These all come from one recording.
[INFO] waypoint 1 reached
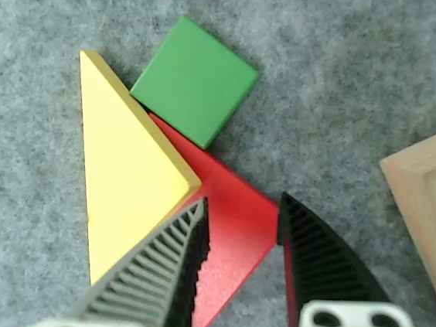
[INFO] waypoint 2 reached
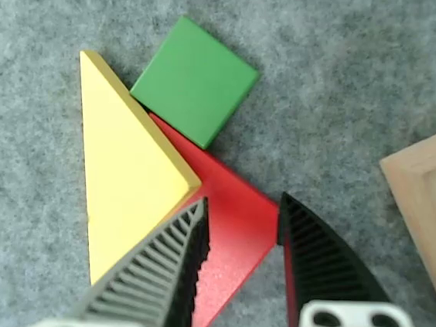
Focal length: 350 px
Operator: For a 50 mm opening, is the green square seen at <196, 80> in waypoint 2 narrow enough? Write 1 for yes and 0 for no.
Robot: 1
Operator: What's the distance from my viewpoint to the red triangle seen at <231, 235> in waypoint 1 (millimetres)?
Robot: It's about 133 mm away.
